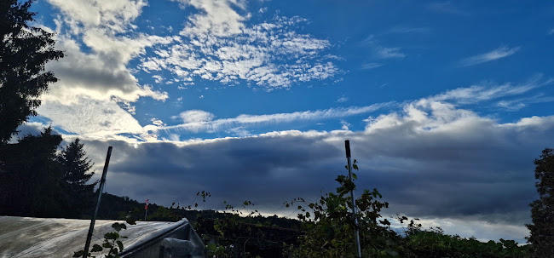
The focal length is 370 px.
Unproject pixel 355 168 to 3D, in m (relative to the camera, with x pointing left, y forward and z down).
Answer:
(-0.89, 4.23, 0.44)

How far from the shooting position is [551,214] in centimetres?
794

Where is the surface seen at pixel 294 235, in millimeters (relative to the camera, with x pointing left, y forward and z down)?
(-511, 10945, 3119)

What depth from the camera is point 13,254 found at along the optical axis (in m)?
5.84

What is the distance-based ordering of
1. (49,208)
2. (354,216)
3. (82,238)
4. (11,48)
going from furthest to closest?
(49,208), (11,48), (82,238), (354,216)

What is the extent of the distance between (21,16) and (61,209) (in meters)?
15.1

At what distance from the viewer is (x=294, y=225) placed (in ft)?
38.0

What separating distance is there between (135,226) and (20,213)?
23.0 metres

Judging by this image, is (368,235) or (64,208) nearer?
(368,235)

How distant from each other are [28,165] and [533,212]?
27.1m

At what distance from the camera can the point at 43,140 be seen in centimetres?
2403

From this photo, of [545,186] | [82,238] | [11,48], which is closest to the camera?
[82,238]

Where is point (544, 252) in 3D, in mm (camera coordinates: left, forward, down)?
(-5430, 7598, 2511)

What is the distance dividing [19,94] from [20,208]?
8.68m

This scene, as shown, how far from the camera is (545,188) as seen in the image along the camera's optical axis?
26.9 ft

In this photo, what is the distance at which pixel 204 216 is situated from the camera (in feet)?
36.8

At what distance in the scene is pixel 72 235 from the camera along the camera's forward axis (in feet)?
20.8

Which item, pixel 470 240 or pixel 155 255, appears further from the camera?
pixel 470 240

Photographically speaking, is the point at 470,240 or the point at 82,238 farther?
the point at 470,240

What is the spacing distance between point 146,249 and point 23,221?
3.67m

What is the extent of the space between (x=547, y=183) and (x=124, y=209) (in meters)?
38.6

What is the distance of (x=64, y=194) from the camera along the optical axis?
97.7ft

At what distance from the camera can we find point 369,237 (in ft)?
14.2
